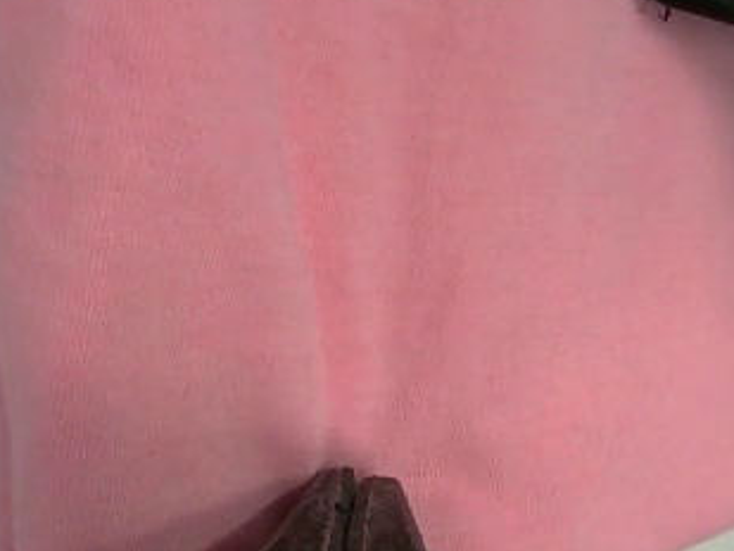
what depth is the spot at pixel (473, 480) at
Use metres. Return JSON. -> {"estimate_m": 0.157}
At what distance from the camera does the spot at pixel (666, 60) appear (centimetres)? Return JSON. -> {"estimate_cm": 17.3}
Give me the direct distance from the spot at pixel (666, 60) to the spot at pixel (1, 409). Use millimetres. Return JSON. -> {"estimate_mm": 128}
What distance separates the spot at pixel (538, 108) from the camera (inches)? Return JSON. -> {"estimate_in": 6.2}
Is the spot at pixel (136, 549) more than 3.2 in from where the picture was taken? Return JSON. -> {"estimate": true}
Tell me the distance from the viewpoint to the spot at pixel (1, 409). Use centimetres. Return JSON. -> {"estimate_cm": 11.3}
